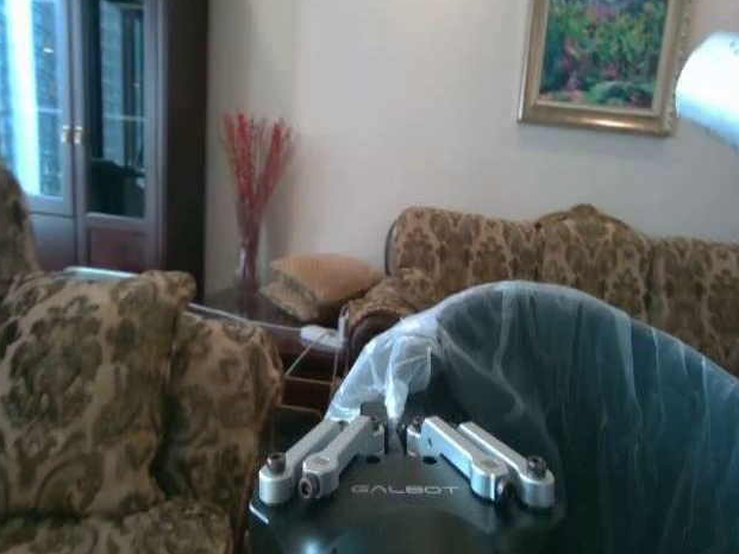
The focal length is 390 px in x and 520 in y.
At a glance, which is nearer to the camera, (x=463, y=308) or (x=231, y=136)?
(x=463, y=308)

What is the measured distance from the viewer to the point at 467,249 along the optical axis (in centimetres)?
194.2

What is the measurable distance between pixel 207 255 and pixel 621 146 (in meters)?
2.450

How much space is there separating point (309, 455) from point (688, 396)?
23.9cm

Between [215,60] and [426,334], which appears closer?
[426,334]

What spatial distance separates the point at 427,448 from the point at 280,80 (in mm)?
2362

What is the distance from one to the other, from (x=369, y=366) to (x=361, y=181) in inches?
82.47

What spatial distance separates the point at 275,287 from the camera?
1.959 metres

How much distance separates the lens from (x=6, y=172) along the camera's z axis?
96.6 cm

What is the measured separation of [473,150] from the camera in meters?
2.205

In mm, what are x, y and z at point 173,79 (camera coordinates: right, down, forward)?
(-995, -753, 1971)

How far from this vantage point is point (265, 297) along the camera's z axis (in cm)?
201.3

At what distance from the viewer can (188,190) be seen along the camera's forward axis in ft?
7.120

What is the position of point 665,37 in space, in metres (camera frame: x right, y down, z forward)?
(1.577, -0.956, 2.044)

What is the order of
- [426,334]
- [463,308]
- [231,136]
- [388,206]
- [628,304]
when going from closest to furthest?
1. [426,334]
2. [463,308]
3. [628,304]
4. [231,136]
5. [388,206]

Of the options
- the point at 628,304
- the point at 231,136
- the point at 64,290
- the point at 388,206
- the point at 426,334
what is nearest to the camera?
the point at 426,334

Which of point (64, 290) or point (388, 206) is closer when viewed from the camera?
point (64, 290)

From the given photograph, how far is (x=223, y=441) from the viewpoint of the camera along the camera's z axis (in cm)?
85.0

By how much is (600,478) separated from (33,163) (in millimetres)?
2659

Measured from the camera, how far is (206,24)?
7.304 ft

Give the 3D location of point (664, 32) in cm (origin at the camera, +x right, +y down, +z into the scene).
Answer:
(156.8, -97.4, 204.2)

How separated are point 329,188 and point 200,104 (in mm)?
811

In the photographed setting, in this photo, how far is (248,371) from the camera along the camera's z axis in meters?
0.907
